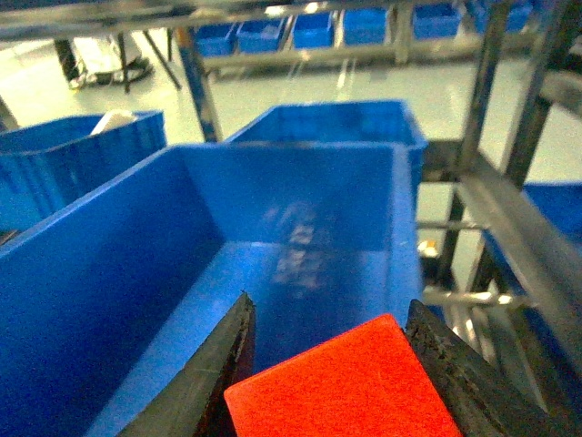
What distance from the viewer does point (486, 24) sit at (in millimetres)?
711

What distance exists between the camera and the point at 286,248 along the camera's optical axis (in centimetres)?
58.9

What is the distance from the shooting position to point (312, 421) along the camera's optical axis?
61 mm

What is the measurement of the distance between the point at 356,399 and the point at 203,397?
2.6cm

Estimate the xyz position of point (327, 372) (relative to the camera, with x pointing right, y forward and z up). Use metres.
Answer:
(0.005, 0.068, -0.027)

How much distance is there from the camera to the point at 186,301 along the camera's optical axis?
49.9 cm

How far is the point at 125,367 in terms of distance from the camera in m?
0.41

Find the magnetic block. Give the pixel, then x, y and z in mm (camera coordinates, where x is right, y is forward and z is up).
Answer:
[341, 387], at (7, 65, -29)

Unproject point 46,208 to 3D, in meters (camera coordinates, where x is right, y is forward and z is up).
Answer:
(-0.482, 0.688, 0.034)

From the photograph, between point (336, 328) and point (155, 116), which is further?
point (155, 116)

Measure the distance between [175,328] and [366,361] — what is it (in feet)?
1.43

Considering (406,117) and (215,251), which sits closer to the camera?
(215,251)

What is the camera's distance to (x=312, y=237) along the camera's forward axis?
1.891 feet

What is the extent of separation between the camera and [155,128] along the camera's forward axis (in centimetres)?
96.0

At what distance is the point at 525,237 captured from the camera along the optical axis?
1.951ft

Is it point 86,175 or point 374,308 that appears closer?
point 374,308

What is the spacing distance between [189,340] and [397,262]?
0.967 ft

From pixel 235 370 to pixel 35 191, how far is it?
77.5cm

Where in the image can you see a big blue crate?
(110, 274)
